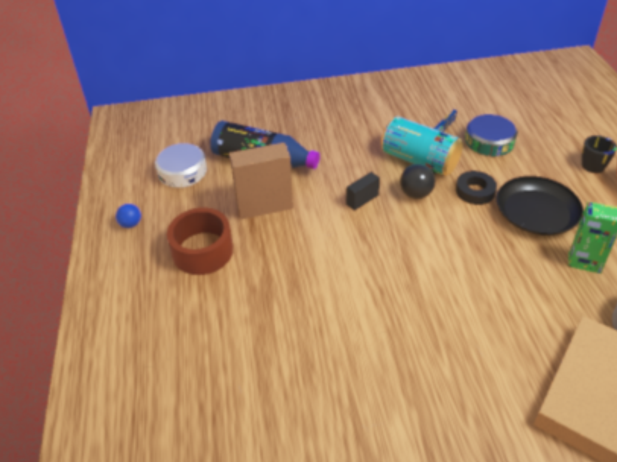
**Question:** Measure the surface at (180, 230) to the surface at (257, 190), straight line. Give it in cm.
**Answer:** approx. 13.3 centimetres

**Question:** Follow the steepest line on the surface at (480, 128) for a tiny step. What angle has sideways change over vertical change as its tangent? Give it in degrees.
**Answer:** approx. 88°

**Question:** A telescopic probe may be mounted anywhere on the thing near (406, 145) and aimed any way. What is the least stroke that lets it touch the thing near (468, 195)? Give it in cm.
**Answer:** approx. 1.9 centimetres

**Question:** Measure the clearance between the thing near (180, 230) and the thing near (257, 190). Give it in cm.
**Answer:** approx. 3.7 centimetres

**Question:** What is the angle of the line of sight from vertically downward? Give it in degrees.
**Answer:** approx. 43°

